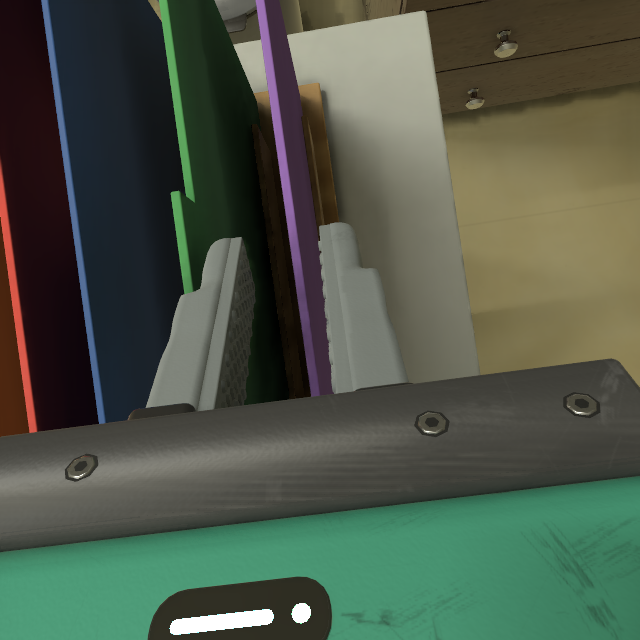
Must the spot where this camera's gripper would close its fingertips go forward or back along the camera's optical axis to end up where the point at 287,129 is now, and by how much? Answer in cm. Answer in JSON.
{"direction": "forward", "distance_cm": 2.7}

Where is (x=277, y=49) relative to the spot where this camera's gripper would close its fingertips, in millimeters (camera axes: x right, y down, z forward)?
(-6, -84, 35)

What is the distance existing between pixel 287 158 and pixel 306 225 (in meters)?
0.056

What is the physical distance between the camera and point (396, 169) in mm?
386

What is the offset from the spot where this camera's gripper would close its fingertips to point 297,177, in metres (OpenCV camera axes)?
(0.002, -0.038, 0.047)

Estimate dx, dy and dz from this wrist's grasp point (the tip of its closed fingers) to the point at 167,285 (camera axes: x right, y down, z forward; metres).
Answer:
(-0.058, 0.004, 0.071)

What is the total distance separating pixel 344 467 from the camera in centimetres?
6.8

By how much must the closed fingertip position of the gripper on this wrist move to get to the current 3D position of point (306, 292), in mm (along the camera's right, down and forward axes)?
(6, 10, 8)

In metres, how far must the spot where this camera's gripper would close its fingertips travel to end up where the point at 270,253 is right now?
0.165

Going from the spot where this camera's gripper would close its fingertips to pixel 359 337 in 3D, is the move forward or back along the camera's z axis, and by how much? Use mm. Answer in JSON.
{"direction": "back", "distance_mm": 54}

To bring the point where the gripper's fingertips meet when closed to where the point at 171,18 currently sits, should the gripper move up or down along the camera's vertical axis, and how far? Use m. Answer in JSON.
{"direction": "up", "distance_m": 0.082}

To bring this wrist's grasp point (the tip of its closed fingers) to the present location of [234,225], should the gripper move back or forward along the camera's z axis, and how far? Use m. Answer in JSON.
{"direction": "forward", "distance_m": 0.067}

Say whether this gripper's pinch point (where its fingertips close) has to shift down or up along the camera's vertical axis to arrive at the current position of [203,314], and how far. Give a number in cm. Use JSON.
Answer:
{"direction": "down", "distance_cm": 1.8}

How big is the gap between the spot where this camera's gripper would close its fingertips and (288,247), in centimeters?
22.0

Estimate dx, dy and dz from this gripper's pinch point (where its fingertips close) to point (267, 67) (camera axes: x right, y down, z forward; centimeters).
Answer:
(-0.6, -6.3, 0.6)

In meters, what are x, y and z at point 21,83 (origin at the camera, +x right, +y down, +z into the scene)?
(-0.112, -0.088, 0.193)

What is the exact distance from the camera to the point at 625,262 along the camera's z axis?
1.132m

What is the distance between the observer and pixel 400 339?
385 millimetres

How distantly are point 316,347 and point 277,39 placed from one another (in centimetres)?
12.6
